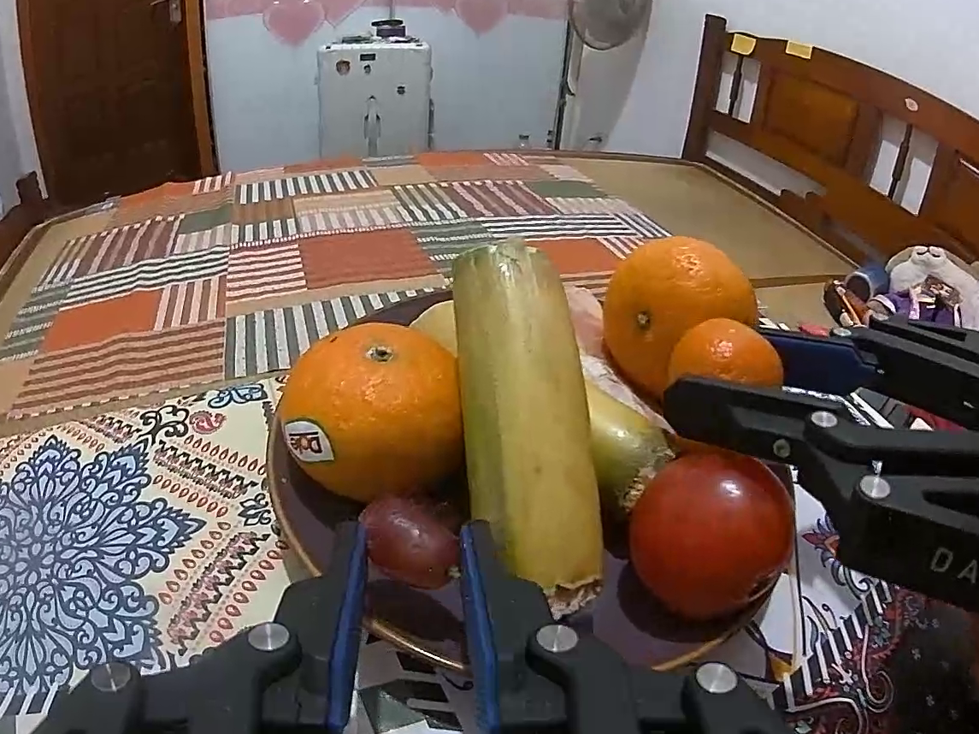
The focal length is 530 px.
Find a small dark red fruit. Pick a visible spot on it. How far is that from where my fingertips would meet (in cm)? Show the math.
Where the fingertips would meet: at (415, 541), depth ≈ 13.1 cm
Small dark red fruit: at (412, 542), depth ≈ 11.9 cm
Forward = object depth - fingertip depth = 11.9 - 13.1 = -1.2 cm
Right of the fingertips ≈ -0.1 cm
Down from the fingertips ≈ -0.3 cm
Straight-line distance = √(forward² + right² + down²) = √((-1.2)² + (-0.1)² + (-0.3)²) = 1.2 cm
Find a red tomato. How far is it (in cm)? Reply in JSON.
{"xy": [711, 534], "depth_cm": 11.2}
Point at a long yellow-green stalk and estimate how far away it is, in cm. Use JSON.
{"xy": [527, 418], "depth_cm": 13.1}
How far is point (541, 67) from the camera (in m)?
1.829
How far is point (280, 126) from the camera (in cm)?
175.0
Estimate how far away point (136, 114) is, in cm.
195.2
